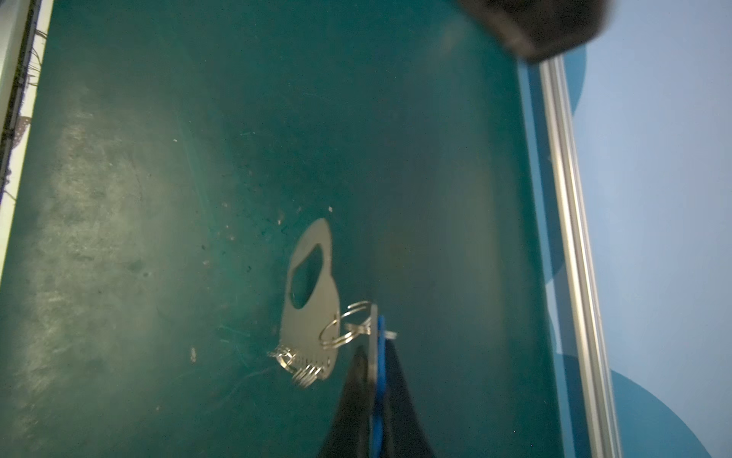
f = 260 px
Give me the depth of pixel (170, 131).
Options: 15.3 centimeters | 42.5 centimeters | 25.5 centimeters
25.5 centimeters

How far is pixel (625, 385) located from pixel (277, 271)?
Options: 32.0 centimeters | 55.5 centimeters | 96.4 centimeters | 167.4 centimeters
55.5 centimeters

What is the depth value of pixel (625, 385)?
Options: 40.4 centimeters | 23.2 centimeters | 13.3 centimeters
40.4 centimeters

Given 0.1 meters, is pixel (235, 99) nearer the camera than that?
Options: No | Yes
No

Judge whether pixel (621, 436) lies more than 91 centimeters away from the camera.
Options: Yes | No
No

